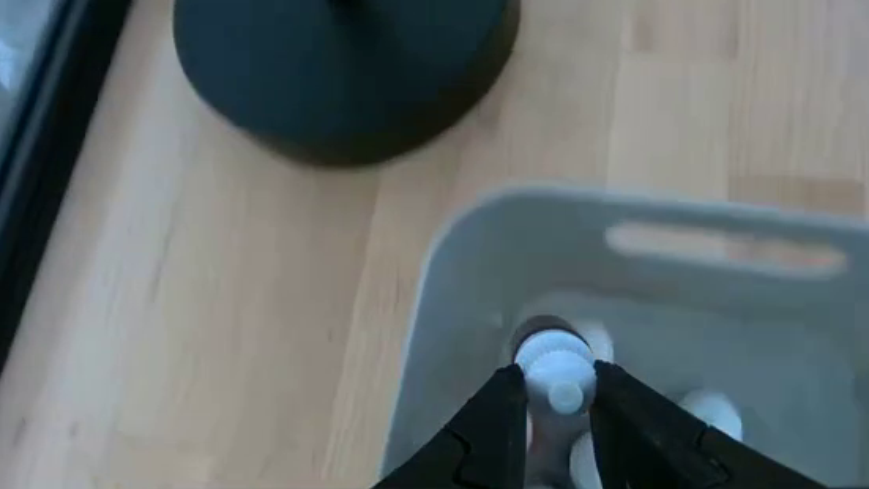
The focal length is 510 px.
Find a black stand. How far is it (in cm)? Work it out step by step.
Pixel: (346, 78)
Opposite edges: (191, 82), (492, 82)
Size in pixels = 492 - 191 = 301 px
Actual size ≈ 12.1 cm
Depth = focal length · actual size / size in pixels = 510 · 12.1 / 301 = 20.5 cm
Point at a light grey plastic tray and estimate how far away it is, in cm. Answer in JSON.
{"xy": [850, 352], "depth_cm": 15.5}
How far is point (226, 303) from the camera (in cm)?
21.0
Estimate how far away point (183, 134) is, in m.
0.23
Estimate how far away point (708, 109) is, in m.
0.20
